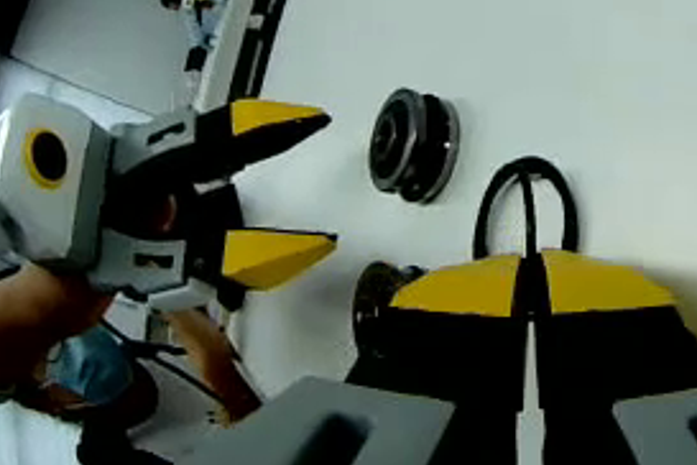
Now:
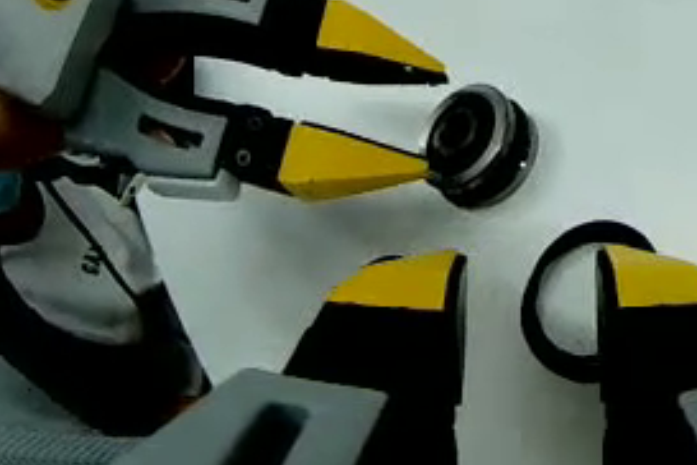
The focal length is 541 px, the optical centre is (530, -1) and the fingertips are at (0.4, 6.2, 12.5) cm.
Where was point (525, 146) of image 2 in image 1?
[444, 125]
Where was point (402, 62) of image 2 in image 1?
[291, 119]
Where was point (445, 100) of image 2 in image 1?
[377, 117]
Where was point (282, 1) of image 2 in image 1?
[205, 120]
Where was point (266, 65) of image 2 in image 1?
[217, 174]
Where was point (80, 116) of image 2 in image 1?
[96, 263]
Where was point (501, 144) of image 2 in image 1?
[417, 132]
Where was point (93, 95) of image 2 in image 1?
[101, 247]
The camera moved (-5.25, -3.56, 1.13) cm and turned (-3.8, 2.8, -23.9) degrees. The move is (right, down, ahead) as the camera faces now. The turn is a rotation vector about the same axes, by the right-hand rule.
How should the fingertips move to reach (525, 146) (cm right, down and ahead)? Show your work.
Same point in image 1: (444, 125)
Lens distortion: small
Without the rotation = (444, 125) rotated by (3.8, -2.8, 23.9) degrees = (382, 39)
Shift in x = 382 - 525 = -143 px
Pixels from centre = 382 - 530 = -148 px
Depth = (focal length · move right - pixels from centre · move ahead) / shift = (541 · (-5.25) - (-148) · 1.13) / (-143) = (-2840.25 - (-167.24)) / (-143) = -2673.01 / (-143) = 18.7 cm
Right of the camera = (x - centre x) · depth / focal length = (525 - 530) · 18.7 / 541 = -0.2 cm
Down from the camera = (y - centre y) · depth / focal length = (146 - (-1)) · 18.7 / 541 = 5.1 cm
Offset = (right, down, depth) - fingertips = (-0.2, 5.1, 18.7) - (0.4, 6.2, 12.5) = (-0.6, -1.1, 6.2) cm
Is that point where the fingertips would close? no
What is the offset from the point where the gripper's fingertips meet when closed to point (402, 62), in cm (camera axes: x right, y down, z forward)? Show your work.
Same point in image 1: (291, 119)
Lens distortion: too large to triangulate
Depth by eye ≈ 17.5 cm
Right of the camera ≈ -4.3 cm
Down from the camera ≈ 2.1 cm
Offset = (right, down, depth) - fingertips = (-4.3, 2.1, 17.5) - (0.4, 6.2, 12.5) = (-4.7, -4.1, 5.0) cm
Is that point where the fingertips would close? no
